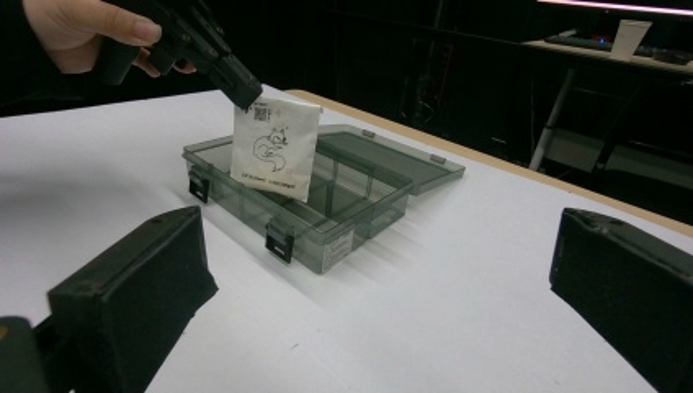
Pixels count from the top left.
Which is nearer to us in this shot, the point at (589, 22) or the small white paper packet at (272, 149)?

Going with the small white paper packet at (272, 149).

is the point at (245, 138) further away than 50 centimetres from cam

no

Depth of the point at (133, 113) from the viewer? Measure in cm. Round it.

It's about 53 centimetres away.

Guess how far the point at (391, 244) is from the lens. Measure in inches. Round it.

That's 13 inches.

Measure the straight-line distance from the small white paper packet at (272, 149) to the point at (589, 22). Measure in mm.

Roughly 1897 millimetres in a straight line.

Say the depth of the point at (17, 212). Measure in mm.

The depth is 307 millimetres.

